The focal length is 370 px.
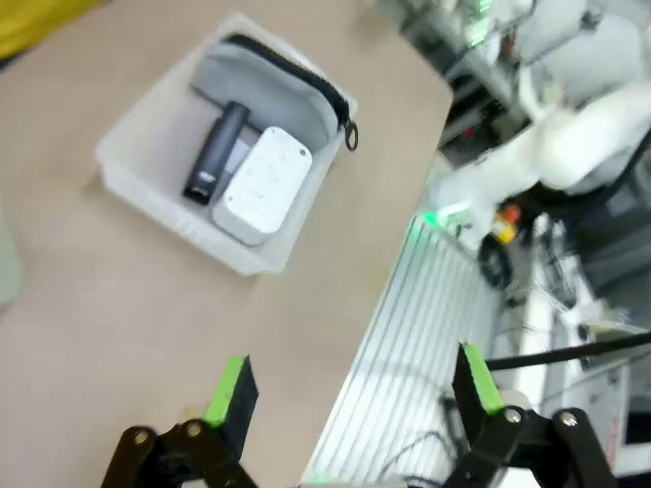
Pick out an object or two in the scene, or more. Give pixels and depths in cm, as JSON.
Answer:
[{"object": "basket", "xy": [153, 193], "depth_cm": 30.8}]

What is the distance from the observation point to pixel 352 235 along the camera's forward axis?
0.53 metres

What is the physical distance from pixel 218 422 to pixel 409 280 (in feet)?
2.29

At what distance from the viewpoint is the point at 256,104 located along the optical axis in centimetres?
43.6

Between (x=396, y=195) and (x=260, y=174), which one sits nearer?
(x=260, y=174)

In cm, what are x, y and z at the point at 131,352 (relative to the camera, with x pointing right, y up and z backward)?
(-19.4, -10.3, -32.5)

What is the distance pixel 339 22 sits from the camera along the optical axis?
0.65m

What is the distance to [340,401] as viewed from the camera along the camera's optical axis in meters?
0.59

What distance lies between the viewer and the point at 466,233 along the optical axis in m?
0.87

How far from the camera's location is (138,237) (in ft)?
1.18

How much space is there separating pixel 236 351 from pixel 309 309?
0.11 metres

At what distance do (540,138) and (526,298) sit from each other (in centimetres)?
47.1

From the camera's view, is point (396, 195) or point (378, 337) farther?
point (378, 337)

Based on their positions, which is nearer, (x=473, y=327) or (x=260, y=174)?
(x=260, y=174)

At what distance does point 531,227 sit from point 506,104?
2.858 ft

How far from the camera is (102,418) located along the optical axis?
288 millimetres

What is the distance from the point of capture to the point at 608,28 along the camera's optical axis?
1842 mm

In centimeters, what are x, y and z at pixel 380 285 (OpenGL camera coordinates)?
(8.1, -5.2, -53.6)
